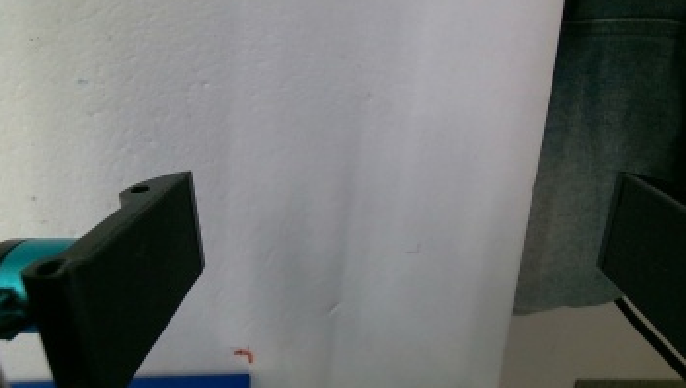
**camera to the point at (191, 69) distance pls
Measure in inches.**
7.0in.

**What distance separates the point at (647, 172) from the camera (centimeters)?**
27.8cm.

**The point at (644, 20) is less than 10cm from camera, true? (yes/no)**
No.

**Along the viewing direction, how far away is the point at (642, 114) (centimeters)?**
26.8cm.

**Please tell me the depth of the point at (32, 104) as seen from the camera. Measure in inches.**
6.9in.

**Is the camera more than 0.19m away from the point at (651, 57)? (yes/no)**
Yes.

